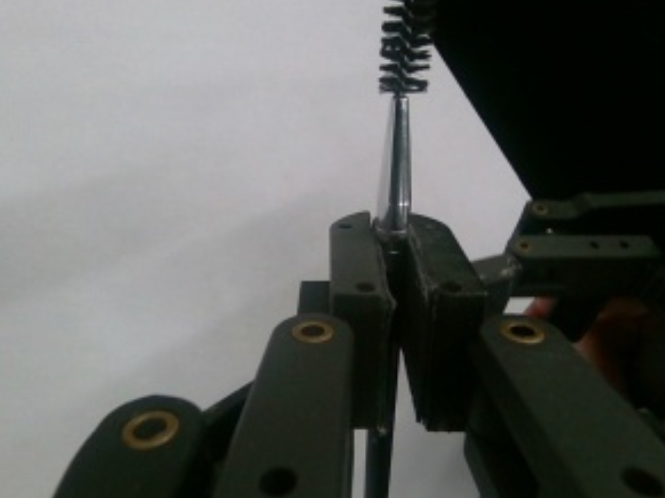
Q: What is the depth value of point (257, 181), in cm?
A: Its depth is about 22.6 centimeters.
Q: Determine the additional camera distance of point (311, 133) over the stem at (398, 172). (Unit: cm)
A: 16.6 centimeters.
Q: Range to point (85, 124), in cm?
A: I'd estimate 17.6 centimeters.
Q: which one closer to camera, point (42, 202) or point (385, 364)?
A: Going with point (385, 364).
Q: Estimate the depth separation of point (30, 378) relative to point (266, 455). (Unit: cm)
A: Roughly 8.1 centimeters farther from the camera.
